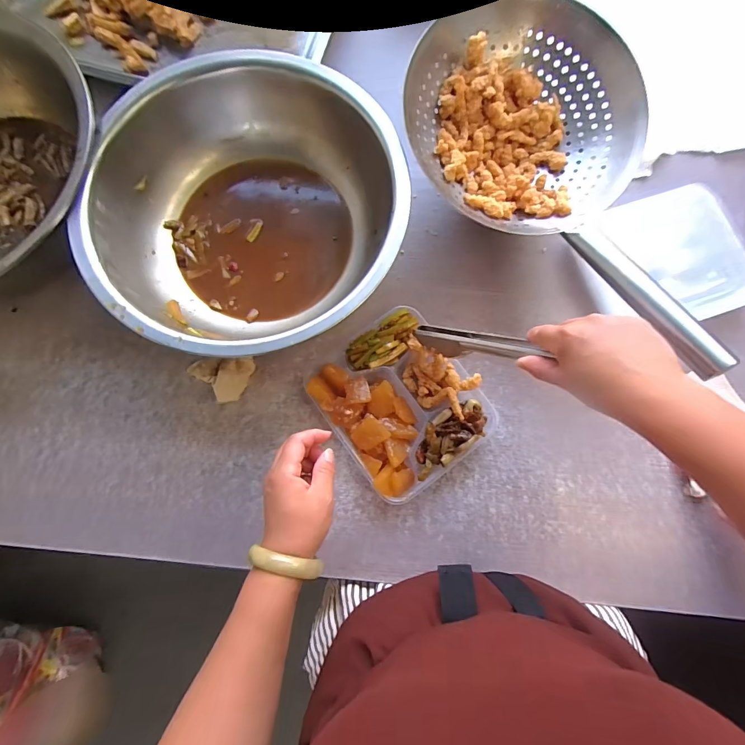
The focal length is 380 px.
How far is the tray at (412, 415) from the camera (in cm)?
49.2
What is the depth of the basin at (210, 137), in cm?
49.3
